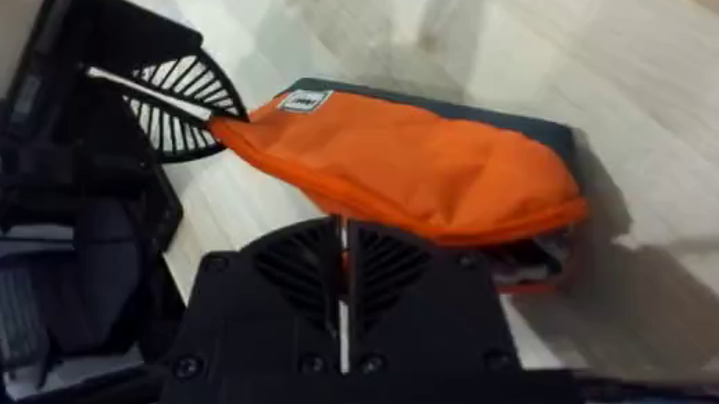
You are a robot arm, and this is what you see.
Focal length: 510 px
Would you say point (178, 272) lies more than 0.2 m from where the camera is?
Yes

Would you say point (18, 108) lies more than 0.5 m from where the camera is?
No

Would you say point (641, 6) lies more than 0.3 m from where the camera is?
No

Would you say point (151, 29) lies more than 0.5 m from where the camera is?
No

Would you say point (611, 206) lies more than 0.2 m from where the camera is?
Yes

